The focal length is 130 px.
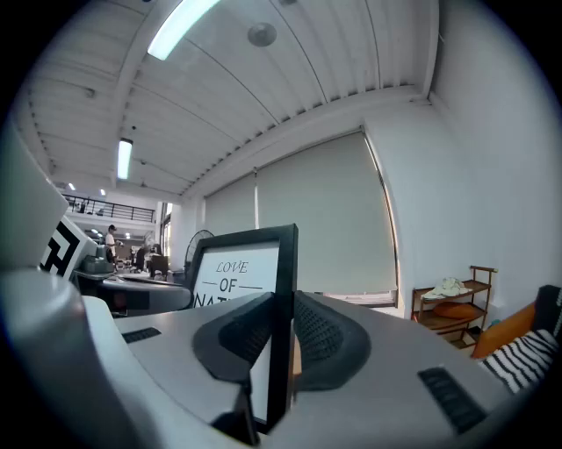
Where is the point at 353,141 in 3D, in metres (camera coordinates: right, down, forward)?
(1.085, -1.263, 1.689)

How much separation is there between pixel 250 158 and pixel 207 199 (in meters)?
1.977

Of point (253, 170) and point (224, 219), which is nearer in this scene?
point (253, 170)

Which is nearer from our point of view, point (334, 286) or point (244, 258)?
point (244, 258)

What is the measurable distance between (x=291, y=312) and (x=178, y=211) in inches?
216.41

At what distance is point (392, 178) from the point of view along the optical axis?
46.88 inches

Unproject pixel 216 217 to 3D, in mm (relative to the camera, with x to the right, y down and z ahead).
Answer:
(-1637, -196, 3154)

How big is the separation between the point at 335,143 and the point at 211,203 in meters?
3.260

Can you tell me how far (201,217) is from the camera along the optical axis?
11.302 ft

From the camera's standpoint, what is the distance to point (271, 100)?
152.6 centimetres

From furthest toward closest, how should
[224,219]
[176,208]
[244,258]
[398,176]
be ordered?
1. [176,208]
2. [224,219]
3. [398,176]
4. [244,258]

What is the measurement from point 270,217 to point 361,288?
171.7cm

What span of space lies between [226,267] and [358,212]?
179.4cm

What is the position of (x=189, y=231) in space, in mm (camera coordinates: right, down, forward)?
(-2671, 206, 3413)

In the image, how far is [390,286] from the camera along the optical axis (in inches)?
49.34

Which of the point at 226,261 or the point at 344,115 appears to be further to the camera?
the point at 344,115

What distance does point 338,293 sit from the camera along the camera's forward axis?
156.7 cm

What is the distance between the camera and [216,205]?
3.230 meters

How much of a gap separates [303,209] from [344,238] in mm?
729

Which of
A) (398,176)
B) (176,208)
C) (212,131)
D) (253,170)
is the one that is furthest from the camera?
(176,208)

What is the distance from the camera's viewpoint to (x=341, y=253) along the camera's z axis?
1626 mm

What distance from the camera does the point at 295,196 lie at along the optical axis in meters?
2.083

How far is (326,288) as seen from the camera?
165.2 centimetres
